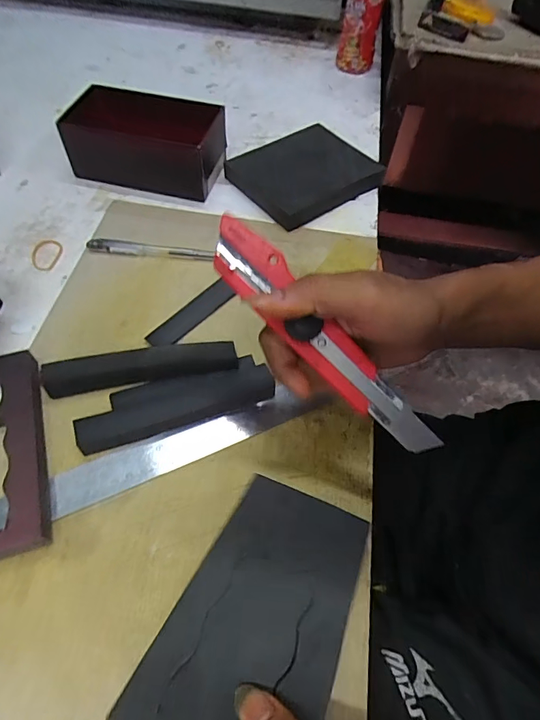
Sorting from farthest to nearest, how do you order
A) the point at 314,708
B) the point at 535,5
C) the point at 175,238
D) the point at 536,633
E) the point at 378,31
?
the point at 378,31 → the point at 535,5 → the point at 175,238 → the point at 536,633 → the point at 314,708

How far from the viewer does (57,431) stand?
31.7cm

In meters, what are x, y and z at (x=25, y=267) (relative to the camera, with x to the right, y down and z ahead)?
(-0.239, -0.090, 0.422)

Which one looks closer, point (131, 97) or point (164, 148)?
point (164, 148)

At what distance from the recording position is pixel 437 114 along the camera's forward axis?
641 mm

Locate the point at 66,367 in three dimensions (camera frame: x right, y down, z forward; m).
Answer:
(-0.155, 0.006, 0.329)

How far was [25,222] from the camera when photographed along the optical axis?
455 mm

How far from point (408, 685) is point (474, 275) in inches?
11.66

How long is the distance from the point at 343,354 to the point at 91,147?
395 mm

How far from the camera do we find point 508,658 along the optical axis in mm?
315

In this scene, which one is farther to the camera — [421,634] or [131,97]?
[131,97]

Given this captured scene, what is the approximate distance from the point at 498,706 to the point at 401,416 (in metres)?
0.23

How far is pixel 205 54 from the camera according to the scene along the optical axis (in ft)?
2.43

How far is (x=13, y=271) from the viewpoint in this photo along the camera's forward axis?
16.38 inches

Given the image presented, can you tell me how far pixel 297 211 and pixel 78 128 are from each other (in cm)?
24.9

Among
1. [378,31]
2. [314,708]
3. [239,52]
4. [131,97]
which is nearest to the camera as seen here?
[314,708]

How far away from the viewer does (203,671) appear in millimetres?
196

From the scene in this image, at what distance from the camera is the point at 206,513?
29.1 cm

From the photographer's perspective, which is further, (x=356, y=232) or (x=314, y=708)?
(x=356, y=232)

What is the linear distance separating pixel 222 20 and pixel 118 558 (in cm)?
97.1

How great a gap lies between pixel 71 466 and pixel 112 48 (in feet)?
2.52

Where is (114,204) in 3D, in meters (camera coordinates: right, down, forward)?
(-0.174, -0.174, 0.481)

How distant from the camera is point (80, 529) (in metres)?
0.28
